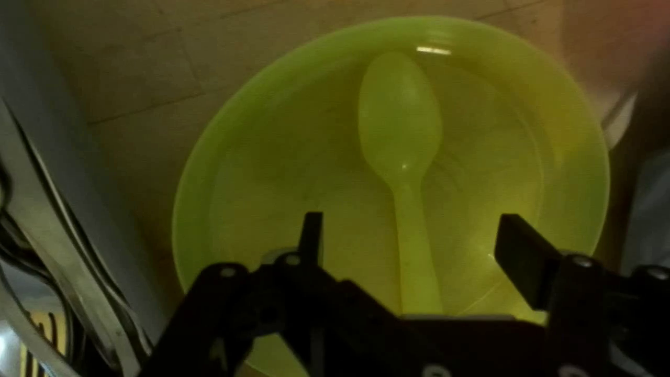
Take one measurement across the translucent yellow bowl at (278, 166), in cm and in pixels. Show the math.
Real size: about 18.8 cm
Edges: (198, 141), (608, 185)
Apparent size = sqrt((608 - 198)^2 + (185 - 141)^2) = 412 px
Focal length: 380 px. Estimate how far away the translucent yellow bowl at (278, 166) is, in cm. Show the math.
Depth = focal length * real size / apparent size = 380 * 18.8 / 412 = 17.3 cm
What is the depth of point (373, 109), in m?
0.152
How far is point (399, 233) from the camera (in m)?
0.186
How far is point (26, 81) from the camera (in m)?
0.101
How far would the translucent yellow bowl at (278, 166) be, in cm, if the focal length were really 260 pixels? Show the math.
Depth = focal length * real size / apparent size = 260 * 18.8 / 412 = 11.9 cm
